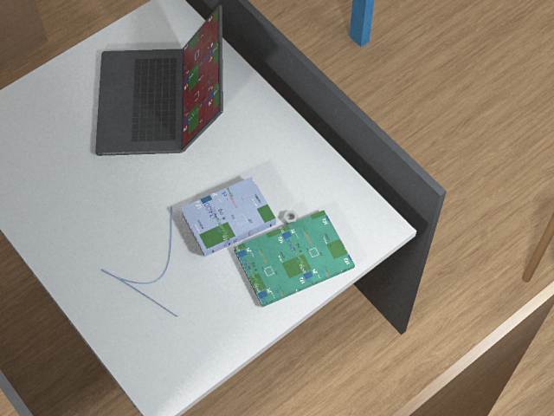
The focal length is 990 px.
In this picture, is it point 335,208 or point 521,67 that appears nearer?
point 335,208

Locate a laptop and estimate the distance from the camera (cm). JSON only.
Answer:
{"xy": [161, 94], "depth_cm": 260.4}

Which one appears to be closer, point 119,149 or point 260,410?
point 119,149

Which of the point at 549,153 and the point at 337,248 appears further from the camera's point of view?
the point at 549,153

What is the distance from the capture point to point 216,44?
8.152 ft

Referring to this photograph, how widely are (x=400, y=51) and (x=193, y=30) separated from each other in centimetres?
110.7

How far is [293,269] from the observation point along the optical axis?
92.40 inches

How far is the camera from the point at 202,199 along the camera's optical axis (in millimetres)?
2425

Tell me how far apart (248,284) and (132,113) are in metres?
0.575

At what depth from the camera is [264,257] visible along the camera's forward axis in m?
2.363

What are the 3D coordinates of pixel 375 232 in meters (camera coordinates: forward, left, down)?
(2.415, -0.239, 0.060)

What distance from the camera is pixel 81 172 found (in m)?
2.502

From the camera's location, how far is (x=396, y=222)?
242.9 centimetres

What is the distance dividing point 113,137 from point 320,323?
941 millimetres

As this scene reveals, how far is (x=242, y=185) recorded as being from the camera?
8.023ft

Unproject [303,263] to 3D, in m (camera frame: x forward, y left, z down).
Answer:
(2.355, -0.063, 0.133)

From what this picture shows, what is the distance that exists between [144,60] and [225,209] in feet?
1.716

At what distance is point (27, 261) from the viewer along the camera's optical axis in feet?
7.805
